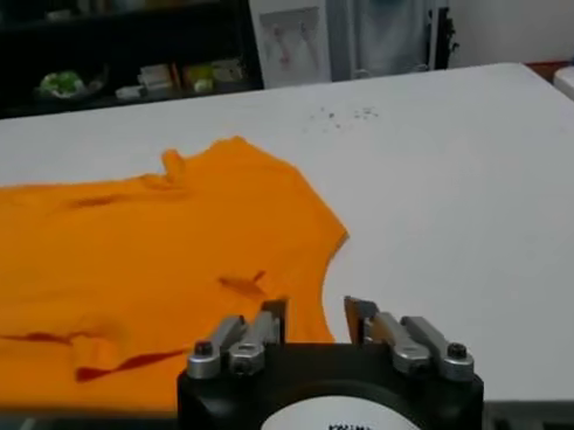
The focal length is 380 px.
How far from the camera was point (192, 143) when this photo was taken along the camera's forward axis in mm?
591

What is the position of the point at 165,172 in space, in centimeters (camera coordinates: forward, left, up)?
(51.8, 16.2, 5.7)

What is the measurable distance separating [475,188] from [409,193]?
6.7cm

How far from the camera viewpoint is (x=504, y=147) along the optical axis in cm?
44.7

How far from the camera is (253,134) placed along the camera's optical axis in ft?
1.908

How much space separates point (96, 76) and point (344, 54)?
128.6cm

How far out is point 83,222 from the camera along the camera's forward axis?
17.80 inches

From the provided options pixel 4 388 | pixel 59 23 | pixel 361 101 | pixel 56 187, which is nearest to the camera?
pixel 4 388

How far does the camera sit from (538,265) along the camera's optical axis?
302 millimetres

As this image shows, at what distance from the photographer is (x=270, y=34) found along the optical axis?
1.572 meters

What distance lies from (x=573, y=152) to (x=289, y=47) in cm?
138.3

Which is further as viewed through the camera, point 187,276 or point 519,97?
point 519,97

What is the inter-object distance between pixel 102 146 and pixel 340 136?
1.272 ft

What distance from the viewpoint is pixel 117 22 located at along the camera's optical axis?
1935mm

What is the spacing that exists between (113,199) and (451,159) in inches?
16.39

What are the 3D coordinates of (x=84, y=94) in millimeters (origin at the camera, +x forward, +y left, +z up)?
(1921, 1003, 600)

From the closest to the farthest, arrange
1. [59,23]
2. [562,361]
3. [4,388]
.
[562,361]
[4,388]
[59,23]

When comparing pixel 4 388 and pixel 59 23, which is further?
pixel 59 23

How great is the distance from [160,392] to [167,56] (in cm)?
204.4

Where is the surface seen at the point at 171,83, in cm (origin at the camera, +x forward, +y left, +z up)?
(199.1, 59.6, 67.8)

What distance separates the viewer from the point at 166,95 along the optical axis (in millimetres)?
1879

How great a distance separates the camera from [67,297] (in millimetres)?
356

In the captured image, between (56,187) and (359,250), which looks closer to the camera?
(359,250)
